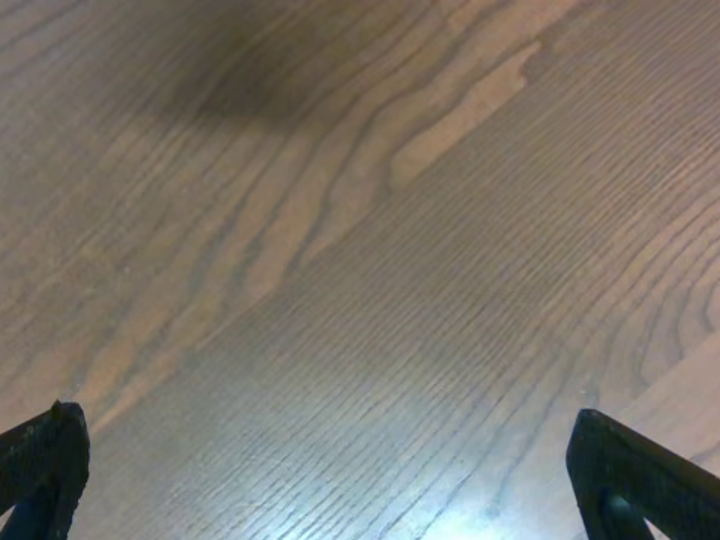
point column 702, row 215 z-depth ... 298 millimeters.
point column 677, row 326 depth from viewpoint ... 294 millimeters.
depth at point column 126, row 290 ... 268 millimeters.
